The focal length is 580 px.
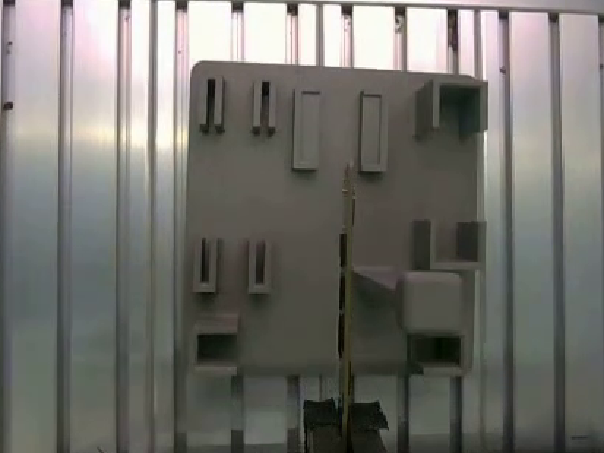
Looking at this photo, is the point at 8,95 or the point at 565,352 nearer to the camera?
the point at 8,95

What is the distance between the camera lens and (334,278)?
40.9cm

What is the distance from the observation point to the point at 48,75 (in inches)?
15.74

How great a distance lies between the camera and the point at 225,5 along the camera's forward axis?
1.347ft

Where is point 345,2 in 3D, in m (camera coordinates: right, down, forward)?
(0.032, -0.165, 0.417)

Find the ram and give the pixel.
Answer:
(347, 272)

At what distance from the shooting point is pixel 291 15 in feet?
1.374

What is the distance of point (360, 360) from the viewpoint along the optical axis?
1.345 feet

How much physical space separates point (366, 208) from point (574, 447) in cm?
23.6

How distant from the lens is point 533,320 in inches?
16.81

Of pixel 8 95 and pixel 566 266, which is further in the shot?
pixel 566 266

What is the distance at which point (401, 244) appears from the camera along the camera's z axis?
0.412m

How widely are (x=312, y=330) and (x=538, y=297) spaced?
0.171m

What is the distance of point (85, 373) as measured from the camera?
403 mm

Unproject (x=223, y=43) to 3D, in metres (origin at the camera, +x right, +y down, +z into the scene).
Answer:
(-0.056, -0.132, 0.410)

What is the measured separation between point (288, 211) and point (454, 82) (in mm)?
141

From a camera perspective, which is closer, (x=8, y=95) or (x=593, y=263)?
(x=8, y=95)

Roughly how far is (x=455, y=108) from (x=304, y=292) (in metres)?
0.172

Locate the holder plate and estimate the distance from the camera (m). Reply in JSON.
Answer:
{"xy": [280, 215], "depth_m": 0.405}
